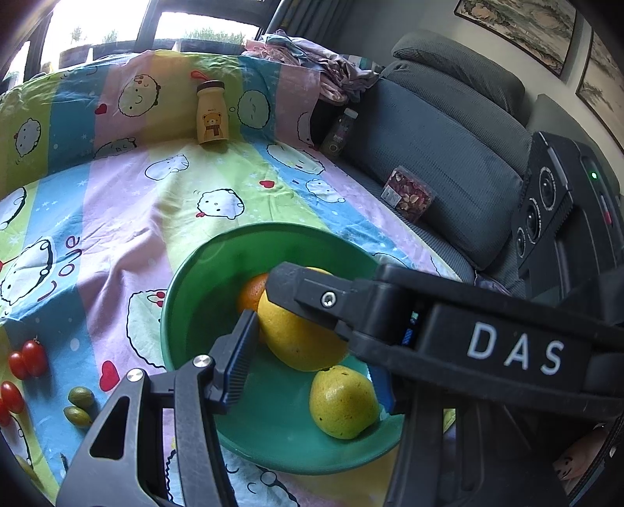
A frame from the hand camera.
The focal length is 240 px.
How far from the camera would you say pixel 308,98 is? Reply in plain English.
Pixel 308,98 sits about 55.7 cm away.

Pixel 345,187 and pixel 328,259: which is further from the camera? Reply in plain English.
Pixel 345,187 is farther.

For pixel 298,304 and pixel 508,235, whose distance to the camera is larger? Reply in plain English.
Probably pixel 508,235.

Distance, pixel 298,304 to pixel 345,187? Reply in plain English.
Around 49.1 cm.

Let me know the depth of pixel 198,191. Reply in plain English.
I'd say 31.5 cm.

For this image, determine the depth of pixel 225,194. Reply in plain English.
32.4 cm or so.

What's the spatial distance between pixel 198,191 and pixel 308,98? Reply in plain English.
Roughly 44.4 cm in a straight line.

